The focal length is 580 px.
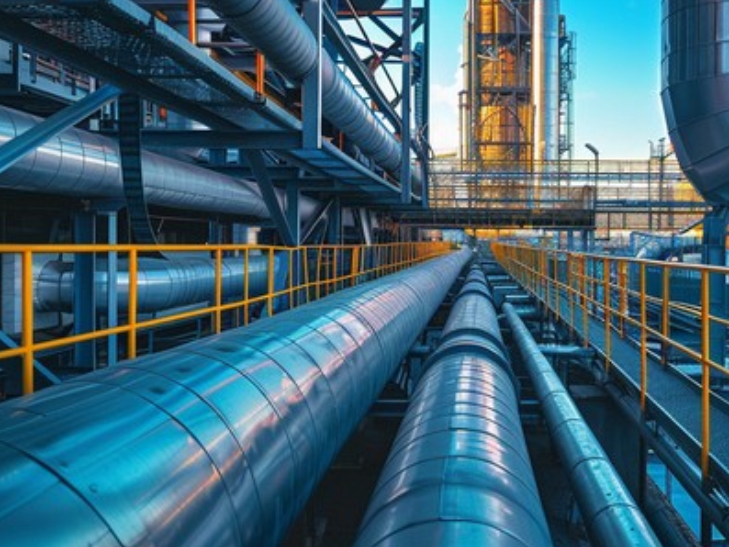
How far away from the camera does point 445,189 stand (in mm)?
21227

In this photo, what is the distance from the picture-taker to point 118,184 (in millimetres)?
7652

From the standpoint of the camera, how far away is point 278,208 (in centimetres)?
979

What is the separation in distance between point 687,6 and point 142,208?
269 inches

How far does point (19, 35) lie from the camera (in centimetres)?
447

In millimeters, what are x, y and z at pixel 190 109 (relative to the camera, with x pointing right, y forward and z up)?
(-1741, 6549, 1715)

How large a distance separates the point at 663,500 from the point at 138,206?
597 cm

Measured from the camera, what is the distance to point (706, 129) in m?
6.50

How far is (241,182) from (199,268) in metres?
2.59

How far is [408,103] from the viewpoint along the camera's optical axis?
460 inches

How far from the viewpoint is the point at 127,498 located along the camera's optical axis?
63.9 inches

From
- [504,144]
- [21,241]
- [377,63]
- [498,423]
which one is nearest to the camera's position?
[498,423]

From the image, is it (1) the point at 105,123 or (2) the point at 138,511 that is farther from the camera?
(1) the point at 105,123

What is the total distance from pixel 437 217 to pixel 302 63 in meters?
16.8

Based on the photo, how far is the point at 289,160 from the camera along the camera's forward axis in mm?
9999

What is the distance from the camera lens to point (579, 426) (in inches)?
127

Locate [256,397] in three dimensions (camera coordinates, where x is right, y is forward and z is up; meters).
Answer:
(-0.40, 2.44, -0.49)

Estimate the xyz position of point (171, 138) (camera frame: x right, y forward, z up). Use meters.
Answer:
(-2.30, 7.85, 1.68)

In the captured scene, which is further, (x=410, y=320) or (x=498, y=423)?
(x=410, y=320)

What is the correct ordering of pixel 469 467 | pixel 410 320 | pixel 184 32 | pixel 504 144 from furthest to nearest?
pixel 504 144
pixel 184 32
pixel 410 320
pixel 469 467

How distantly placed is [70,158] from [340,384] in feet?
16.1

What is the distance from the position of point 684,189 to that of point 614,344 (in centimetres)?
1562

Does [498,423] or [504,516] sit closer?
[504,516]
